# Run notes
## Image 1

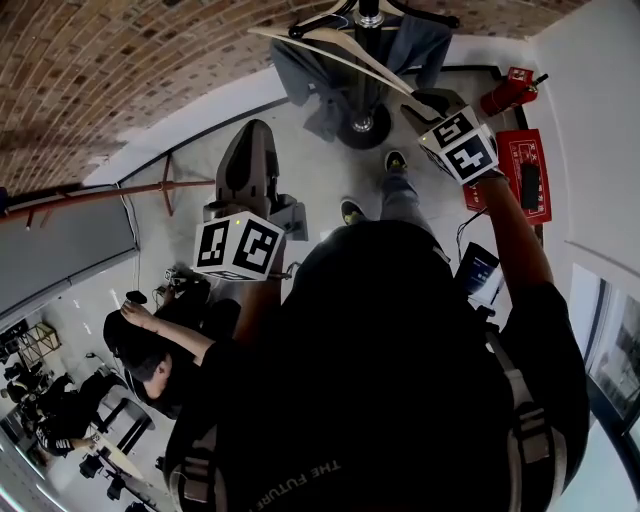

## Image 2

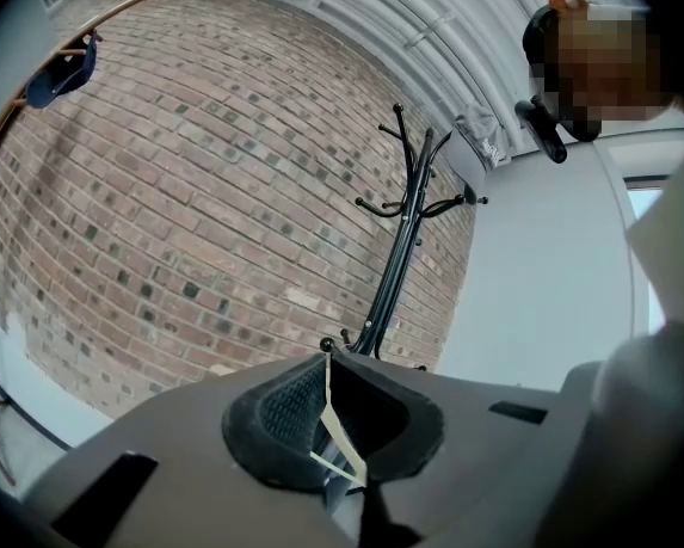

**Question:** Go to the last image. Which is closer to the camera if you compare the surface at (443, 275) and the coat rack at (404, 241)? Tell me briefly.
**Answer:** The coat rack at (404, 241), it seems.

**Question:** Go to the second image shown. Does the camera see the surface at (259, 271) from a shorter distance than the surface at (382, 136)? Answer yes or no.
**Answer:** yes

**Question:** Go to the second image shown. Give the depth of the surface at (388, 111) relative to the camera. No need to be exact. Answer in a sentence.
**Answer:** I'd estimate 0.74 meters.

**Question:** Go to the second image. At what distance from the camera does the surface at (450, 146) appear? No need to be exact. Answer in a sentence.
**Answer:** It's about 0.30 meters away.

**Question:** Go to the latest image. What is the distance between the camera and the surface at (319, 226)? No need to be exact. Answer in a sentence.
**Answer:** The depth is 0.60 meters.

